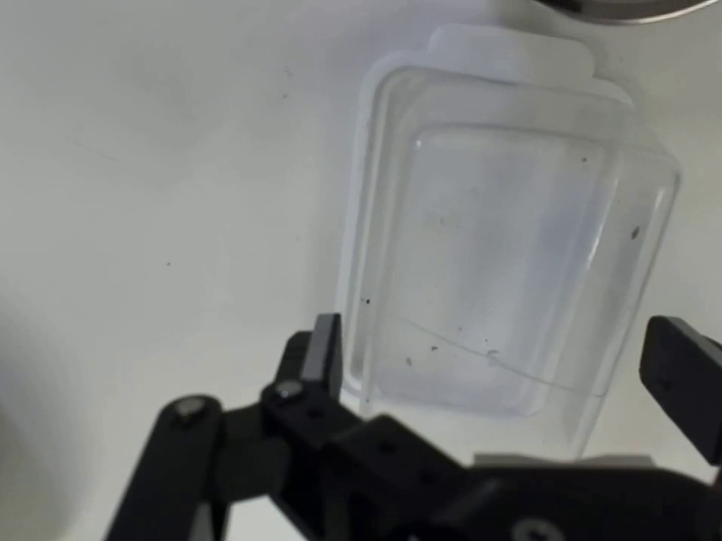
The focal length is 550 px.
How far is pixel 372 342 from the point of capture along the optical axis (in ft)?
0.870

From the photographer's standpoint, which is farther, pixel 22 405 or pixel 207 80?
pixel 22 405

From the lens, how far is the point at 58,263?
0.876 feet

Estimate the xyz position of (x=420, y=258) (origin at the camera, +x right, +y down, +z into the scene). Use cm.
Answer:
(2.7, -0.5, 24.5)

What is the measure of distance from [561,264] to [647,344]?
0.290 feet

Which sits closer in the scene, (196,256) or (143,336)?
(196,256)

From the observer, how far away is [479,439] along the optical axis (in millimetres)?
286

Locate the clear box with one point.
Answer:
(499, 241)

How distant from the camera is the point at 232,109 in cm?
22.6

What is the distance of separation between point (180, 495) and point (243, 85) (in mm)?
173

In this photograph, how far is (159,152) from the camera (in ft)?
0.779

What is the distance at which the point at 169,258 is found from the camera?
260 millimetres

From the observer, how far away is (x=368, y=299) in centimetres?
25.6

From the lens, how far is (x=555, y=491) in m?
0.089

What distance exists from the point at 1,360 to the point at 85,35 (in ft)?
0.583

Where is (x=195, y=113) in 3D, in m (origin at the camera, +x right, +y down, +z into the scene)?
(-0.067, -0.064, 0.228)

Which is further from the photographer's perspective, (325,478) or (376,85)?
(376,85)

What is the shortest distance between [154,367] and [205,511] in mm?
219
